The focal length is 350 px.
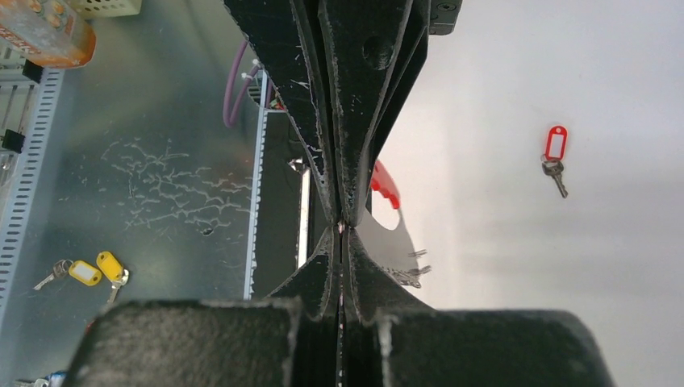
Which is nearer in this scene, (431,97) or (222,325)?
(222,325)

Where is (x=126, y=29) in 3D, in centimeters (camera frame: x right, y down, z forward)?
(-36.3, -27.2, 57.1)

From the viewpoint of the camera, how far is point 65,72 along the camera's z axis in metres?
0.559

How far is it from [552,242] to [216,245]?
1.427 feet

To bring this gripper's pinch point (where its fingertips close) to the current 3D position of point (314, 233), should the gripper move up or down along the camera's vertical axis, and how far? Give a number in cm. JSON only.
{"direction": "down", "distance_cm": 3.6}

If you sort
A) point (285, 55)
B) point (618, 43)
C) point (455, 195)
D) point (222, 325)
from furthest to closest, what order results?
point (618, 43)
point (455, 195)
point (285, 55)
point (222, 325)

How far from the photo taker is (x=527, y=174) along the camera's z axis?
460mm

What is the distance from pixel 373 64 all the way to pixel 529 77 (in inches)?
19.56

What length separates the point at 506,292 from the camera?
1.399 ft

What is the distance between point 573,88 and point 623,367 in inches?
14.10

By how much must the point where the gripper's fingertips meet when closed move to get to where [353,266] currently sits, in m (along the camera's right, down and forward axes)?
(0.004, 0.004, -0.051)

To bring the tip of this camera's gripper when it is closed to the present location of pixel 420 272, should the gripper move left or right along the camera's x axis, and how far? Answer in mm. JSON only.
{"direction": "right", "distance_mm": 98}

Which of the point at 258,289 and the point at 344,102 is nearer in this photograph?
the point at 344,102

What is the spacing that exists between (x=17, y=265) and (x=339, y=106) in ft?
2.007

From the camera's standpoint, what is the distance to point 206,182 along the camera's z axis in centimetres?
48.9

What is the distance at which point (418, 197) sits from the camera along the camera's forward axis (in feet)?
1.528

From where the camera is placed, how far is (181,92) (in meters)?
0.531

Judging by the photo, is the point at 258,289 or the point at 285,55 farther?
the point at 258,289

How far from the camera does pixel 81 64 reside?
546mm

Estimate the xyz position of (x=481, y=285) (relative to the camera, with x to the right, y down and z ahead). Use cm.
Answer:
(16.9, 11.4, 43.1)

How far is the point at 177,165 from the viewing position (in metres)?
0.499

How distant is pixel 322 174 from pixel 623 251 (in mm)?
471

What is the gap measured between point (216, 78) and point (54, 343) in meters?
0.425

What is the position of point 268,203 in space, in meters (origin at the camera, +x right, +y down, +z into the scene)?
(-0.105, 0.014, 0.475)

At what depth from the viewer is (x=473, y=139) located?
1.570 feet

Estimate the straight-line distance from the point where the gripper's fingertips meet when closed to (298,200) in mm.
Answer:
329

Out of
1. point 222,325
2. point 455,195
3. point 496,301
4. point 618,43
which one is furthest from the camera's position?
point 618,43
